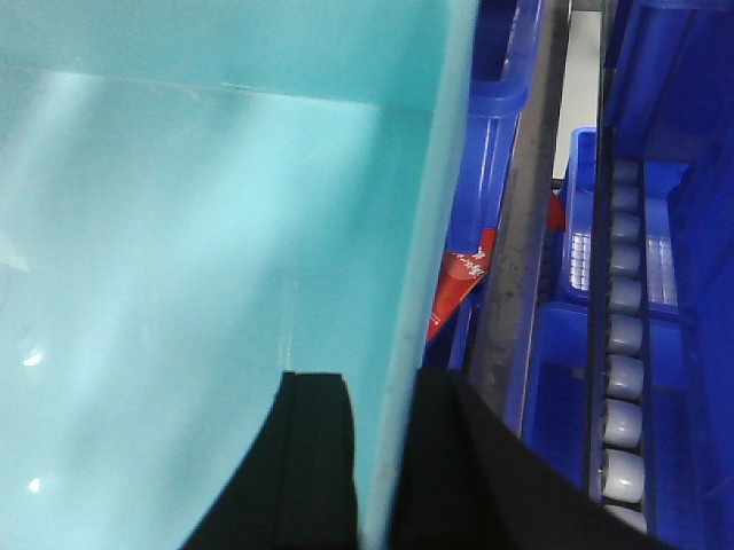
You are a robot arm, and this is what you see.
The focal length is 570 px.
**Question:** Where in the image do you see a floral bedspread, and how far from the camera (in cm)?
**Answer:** I'd need a view that shows the floral bedspread, and this one doesn't.

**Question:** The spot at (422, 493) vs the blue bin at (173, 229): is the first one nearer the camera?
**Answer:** yep

